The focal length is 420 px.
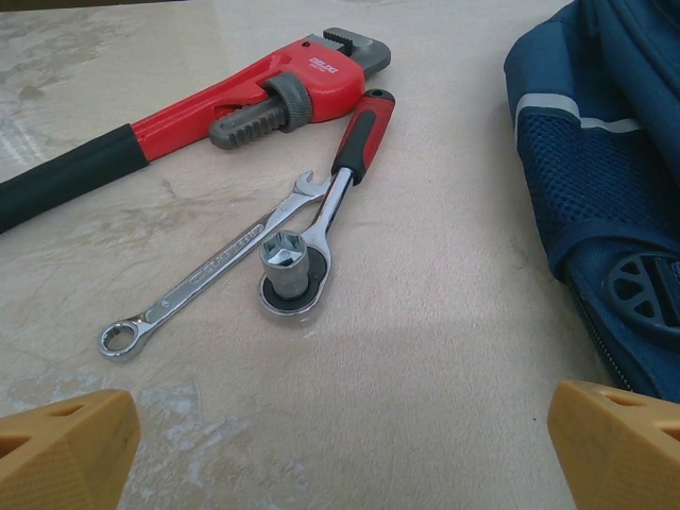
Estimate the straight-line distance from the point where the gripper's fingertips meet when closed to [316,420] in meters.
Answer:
0.059

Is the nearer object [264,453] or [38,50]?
[264,453]

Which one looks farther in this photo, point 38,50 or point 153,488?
point 38,50

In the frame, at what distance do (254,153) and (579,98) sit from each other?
0.170m

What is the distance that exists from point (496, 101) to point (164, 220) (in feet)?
0.685

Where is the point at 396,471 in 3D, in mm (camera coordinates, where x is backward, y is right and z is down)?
(-136, 20, 72)

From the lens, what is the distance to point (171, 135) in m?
0.225

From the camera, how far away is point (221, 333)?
167 mm

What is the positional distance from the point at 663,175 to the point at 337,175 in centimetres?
14.1

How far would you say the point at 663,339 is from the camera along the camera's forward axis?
0.127 metres

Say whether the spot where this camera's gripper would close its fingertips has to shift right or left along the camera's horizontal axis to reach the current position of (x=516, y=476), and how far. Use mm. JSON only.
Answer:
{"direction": "right", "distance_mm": 58}

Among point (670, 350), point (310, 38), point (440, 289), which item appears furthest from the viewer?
point (310, 38)

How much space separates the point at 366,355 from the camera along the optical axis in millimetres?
161

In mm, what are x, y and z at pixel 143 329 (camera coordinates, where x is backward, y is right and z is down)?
(-165, -77, 31)

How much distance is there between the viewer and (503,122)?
24.4 cm

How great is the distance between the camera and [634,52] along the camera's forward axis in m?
0.186

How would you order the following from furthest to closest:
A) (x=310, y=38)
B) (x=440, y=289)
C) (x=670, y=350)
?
(x=310, y=38)
(x=440, y=289)
(x=670, y=350)

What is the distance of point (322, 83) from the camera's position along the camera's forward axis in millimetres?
232

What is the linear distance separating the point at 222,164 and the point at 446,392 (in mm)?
163

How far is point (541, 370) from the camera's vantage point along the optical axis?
0.155m

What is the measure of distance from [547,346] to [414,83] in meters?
0.188

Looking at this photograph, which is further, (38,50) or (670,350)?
(38,50)

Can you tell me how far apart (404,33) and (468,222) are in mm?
190

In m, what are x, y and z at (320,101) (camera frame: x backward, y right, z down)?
(-0.231, -0.009, -0.084)

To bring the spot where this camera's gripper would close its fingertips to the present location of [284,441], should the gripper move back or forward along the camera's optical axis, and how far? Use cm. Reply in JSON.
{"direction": "forward", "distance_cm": 4.9}

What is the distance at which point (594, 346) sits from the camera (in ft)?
0.477

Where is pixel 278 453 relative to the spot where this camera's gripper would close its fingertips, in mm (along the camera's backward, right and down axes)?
(-46, -20, 34)
